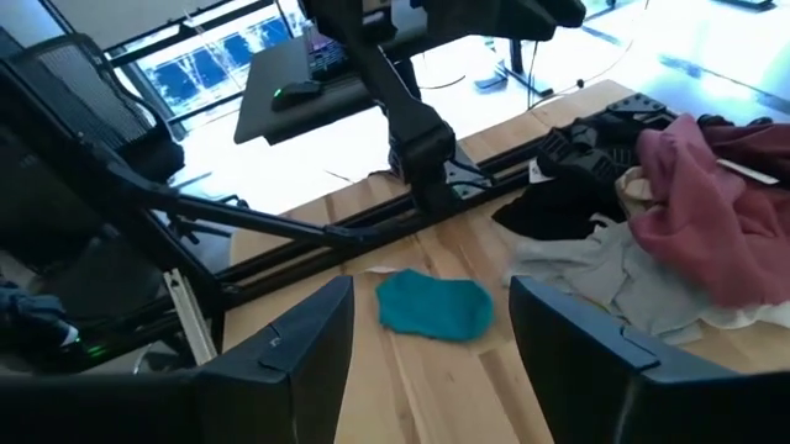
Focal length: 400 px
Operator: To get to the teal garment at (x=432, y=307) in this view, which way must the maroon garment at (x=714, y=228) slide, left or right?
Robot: left
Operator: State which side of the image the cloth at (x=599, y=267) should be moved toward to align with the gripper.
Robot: left
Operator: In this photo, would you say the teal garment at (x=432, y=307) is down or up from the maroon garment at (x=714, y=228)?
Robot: down
